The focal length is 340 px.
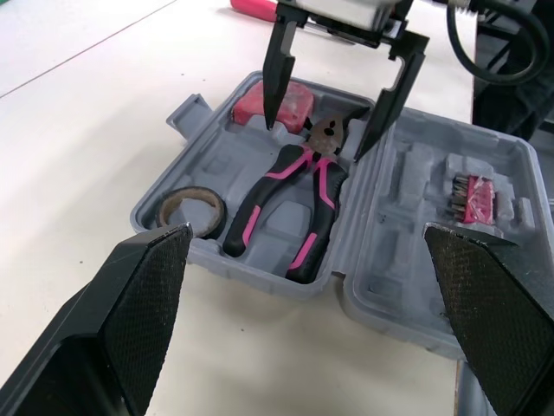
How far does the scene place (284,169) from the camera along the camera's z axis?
0.752 ft

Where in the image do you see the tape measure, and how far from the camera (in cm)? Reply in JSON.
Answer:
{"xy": [296, 104], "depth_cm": 28.0}

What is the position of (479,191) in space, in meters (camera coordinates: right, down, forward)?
(0.143, -0.009, 0.239)

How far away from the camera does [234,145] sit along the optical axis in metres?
0.261

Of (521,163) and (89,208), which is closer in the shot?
(89,208)

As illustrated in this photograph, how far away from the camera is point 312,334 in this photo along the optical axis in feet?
0.583

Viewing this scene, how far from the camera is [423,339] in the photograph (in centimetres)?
16.2

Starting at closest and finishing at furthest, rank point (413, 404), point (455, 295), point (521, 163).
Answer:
point (455, 295)
point (413, 404)
point (521, 163)

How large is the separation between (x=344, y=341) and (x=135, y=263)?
139mm

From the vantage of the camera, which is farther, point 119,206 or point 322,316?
point 119,206

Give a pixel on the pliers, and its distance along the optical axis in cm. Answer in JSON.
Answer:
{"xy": [326, 192], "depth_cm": 22.4}

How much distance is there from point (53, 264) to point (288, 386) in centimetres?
14.8

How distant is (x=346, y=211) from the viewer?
0.216m

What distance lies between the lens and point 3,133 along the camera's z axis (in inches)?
10.25

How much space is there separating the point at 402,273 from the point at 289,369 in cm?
8.7

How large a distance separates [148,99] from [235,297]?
21.1 centimetres

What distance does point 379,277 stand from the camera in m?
0.198

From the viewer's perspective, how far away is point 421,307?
0.615ft

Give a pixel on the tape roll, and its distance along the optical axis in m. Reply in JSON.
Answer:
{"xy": [192, 211], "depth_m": 0.212}

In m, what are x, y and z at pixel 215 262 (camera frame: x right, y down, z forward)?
(-0.035, 0.031, 0.184)
